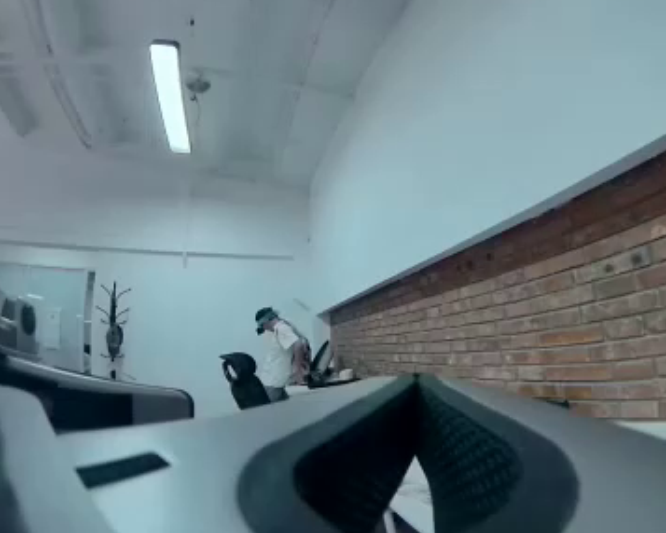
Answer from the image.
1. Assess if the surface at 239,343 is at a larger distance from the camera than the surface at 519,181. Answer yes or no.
yes
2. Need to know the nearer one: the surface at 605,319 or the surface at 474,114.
the surface at 605,319
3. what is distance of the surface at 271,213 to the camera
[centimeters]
375.1cm
